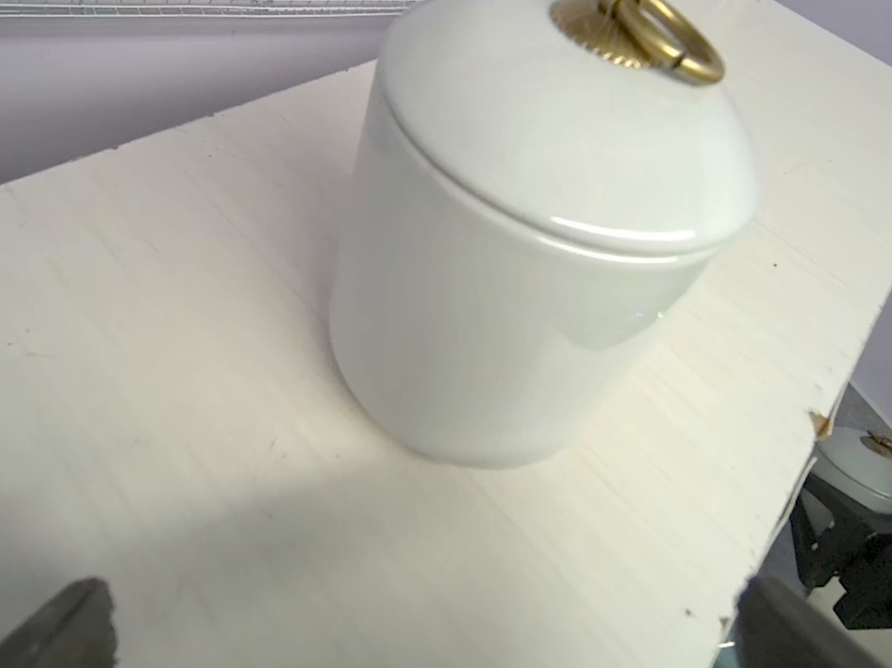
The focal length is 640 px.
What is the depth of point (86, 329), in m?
0.15
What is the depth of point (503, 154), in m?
0.10
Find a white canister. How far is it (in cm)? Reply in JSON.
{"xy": [556, 162], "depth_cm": 9.8}
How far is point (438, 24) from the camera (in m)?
0.11
